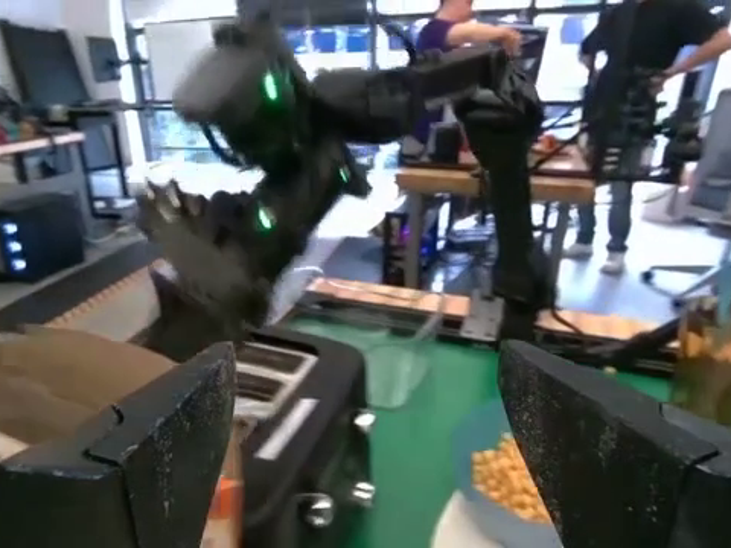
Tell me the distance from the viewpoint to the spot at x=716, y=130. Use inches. From the viewpoint of this photo, the spot at x=716, y=130 is 98.3 inches away.
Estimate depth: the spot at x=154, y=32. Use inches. From where the picture was taken, the spot at x=154, y=32 is about 156.0 inches away.
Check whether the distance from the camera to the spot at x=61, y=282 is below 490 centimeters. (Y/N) Y
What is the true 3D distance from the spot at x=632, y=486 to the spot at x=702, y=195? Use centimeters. Measured in 3D, the distance from the spot at x=632, y=486 to the spot at x=702, y=195 is 308.0 centimeters.
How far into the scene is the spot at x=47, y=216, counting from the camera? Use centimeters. The spot at x=47, y=216 appears at a camera distance of 304.8 centimeters.
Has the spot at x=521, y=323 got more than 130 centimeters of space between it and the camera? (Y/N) N
